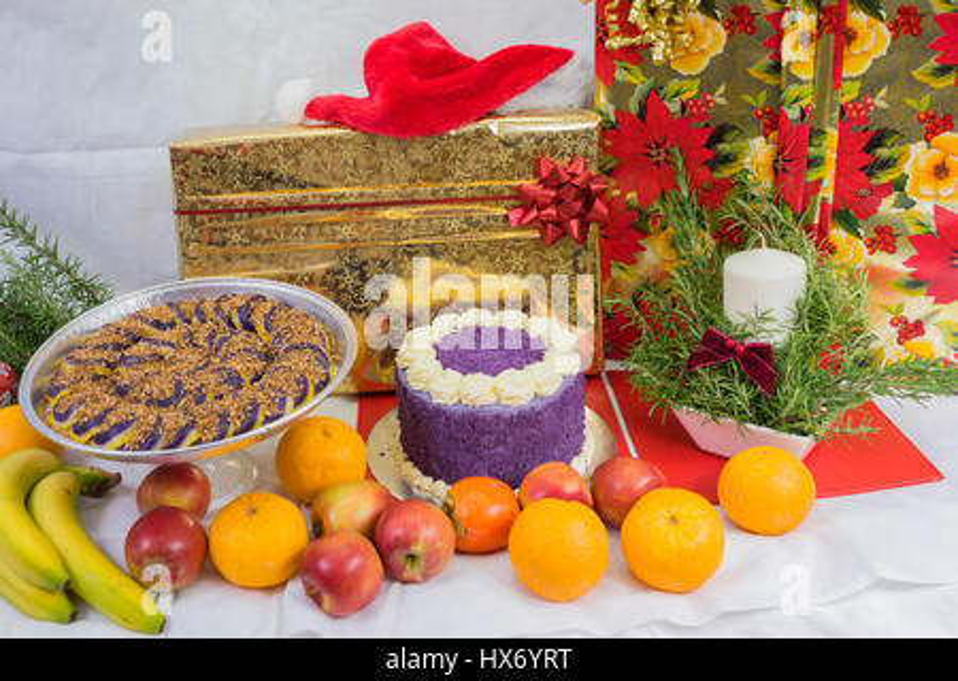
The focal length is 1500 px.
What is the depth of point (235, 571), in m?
1.069
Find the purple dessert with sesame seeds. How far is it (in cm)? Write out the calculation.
Pixel: (190, 373)
Edges: (45, 407), (331, 343)
Size in pixels = √((331 - 45)² + (407 - 343)²) = 293 px
Real size ≈ 21.6 cm
Distance = focal length · real size / size in pixels = 1500 · 21.6 / 293 = 110.6 cm
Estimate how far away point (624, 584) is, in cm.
108.0
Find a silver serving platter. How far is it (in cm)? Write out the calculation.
Pixel: (171, 294)
Edges: (22, 388), (354, 328)
Size in pixels = √((354 - 22)² + (388 - 328)²) = 337 px
Real size ≈ 26.6 cm
Distance = focal length · real size / size in pixels = 1500 · 26.6 / 337 = 118.4 cm
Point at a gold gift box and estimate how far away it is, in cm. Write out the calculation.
Pixel: (388, 220)
Edges: (175, 203), (597, 241)
Size in pixels = √((597 - 175)² + (241 - 203)²) = 424 px
Real size ≈ 36.0 cm
Distance = focal length · real size / size in pixels = 1500 · 36.0 / 424 = 127.4 cm
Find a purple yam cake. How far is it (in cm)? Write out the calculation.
Pixel: (490, 396)
Edges: (399, 403), (584, 390)
Size in pixels = √((584 - 399)² + (403 - 390)²) = 185 px
Real size ≈ 14.4 cm
Distance = focal length · real size / size in pixels = 1500 · 14.4 / 185 = 116.8 cm
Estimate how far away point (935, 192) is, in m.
1.257
